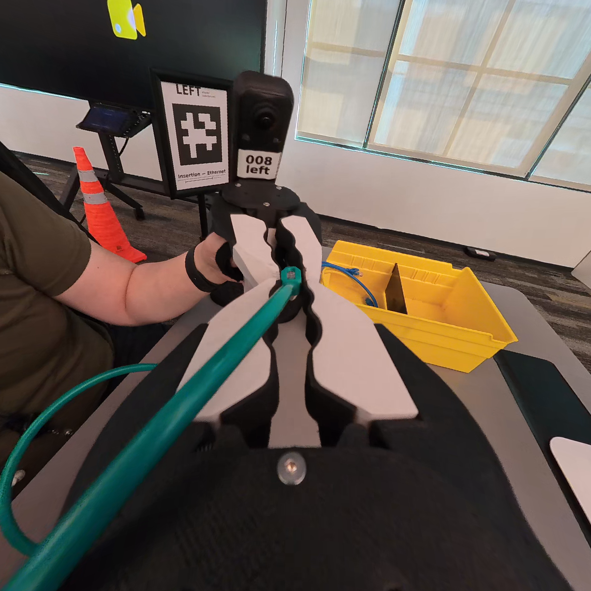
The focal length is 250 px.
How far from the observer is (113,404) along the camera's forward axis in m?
0.32

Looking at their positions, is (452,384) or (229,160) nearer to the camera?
(452,384)

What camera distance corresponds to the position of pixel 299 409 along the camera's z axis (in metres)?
0.34

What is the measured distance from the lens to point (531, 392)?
1.352 feet

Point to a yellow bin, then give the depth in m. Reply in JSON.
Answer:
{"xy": [448, 335], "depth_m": 0.378}

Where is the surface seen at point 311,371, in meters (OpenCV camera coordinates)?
(0.005, 0.023, 0.076)

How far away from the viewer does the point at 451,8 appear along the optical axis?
1.88 meters

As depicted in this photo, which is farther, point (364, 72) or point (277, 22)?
point (364, 72)

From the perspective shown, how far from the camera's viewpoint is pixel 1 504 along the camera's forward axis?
0.492 feet

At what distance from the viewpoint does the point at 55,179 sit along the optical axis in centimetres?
268.6

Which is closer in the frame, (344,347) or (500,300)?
(344,347)

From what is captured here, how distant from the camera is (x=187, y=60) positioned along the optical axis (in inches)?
45.27

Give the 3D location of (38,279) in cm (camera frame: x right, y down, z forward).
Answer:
(-32.3, -2.0, 31.1)

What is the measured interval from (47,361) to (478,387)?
25.25 inches

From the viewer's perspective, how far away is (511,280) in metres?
2.37

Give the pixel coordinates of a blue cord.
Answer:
(353, 275)

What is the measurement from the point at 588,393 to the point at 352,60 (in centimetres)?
280.5

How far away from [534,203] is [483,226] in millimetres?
431

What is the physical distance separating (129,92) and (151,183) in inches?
20.20
